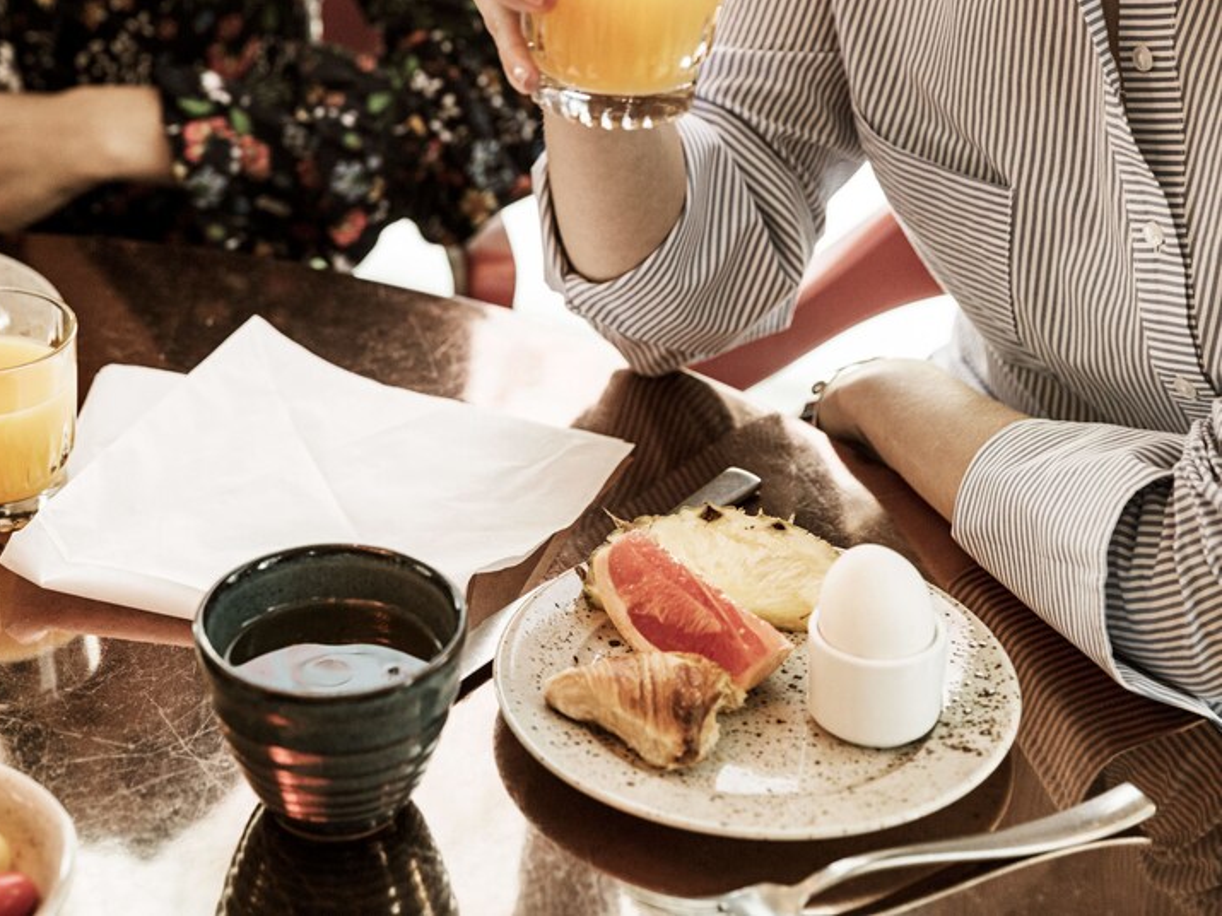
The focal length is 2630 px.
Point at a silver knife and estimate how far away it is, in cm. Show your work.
Location: (501, 619)
Endpoints: (457, 691), (747, 472)
Span in pixels = sqrt((747 - 457)**2 + (691 - 472)**2) = 363 px
Real span ~ 14.7 cm
Distance = focal length * real span / span in pixels = 2630 * 14.7 / 363 = 106.5 cm
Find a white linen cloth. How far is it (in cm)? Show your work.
Location: (293, 475)
Endpoints: (5, 547), (626, 455)
Span in pixels = sqrt((626 - 5)**2 + (547 - 455)**2) = 628 px
Real span ~ 27.9 cm
Distance = focal length * real span / span in pixels = 2630 * 27.9 / 628 = 116.8 cm
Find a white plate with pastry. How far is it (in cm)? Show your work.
Location: (757, 737)
Endpoints: (501, 706), (998, 763)
Span in pixels = sqrt((998 - 501)**2 + (763 - 706)**2) = 500 px
Real span ~ 18.6 cm
Distance = focal length * real span / span in pixels = 2630 * 18.6 / 500 = 97.8 cm
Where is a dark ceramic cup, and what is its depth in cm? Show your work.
Location: (332, 727)
Endpoints: (332, 836), (335, 546)
Span in pixels = sqrt((335 - 332)**2 + (836 - 546)**2) = 290 px
Real span ~ 10.2 cm
Distance = focal length * real span / span in pixels = 2630 * 10.2 / 290 = 92.5 cm
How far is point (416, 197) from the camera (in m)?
1.63
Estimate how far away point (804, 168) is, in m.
1.37
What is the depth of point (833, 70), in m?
1.34
